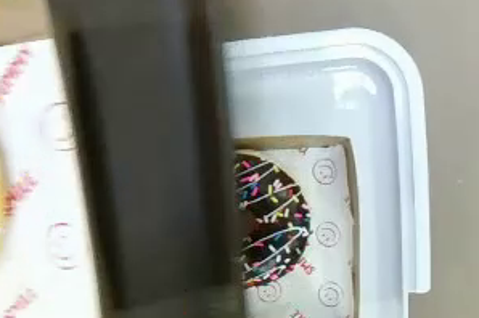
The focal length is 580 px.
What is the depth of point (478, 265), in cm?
39.1
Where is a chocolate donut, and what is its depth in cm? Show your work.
Pixel: (270, 201)
Edges: (269, 162), (279, 278)
Size in pixels = sqrt((279 - 269)^2 + (278 - 162)^2) = 116 px
True size ≈ 7.8 cm
Depth = focal length * true size / size in pixels = 580 * 7.8 / 116 = 39.0 cm
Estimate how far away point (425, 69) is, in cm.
37.1
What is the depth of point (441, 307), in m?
0.40
